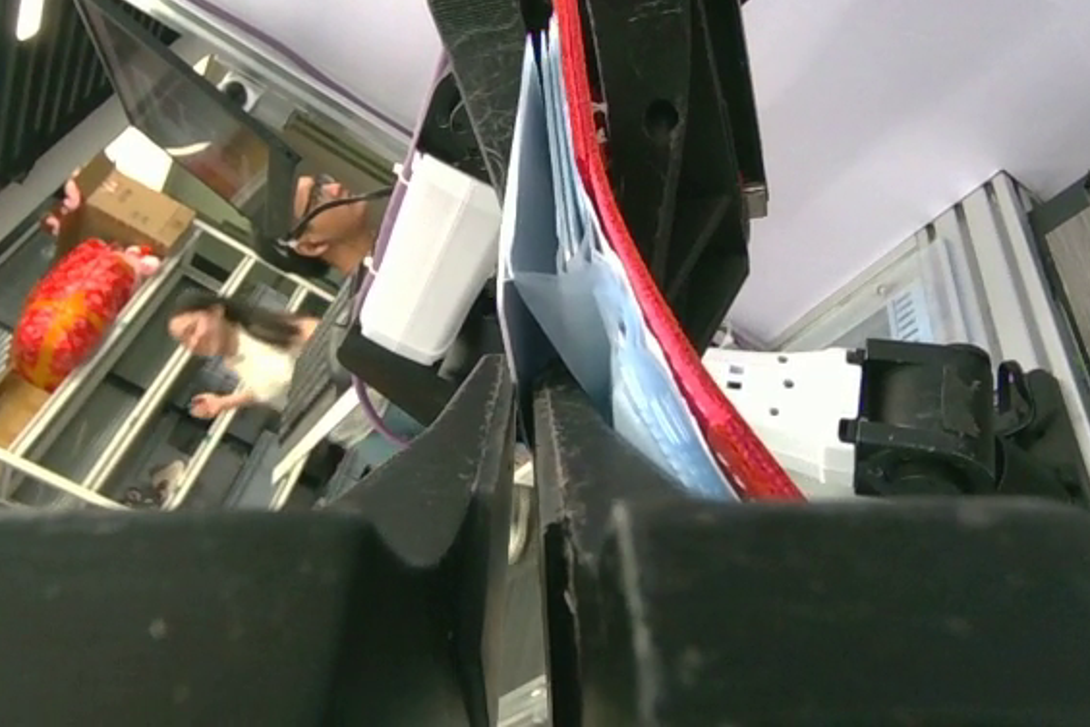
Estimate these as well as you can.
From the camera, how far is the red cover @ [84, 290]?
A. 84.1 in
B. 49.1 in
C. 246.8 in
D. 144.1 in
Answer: D.
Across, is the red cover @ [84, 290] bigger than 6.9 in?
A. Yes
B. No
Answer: A.
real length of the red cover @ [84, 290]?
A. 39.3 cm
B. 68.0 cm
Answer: B.
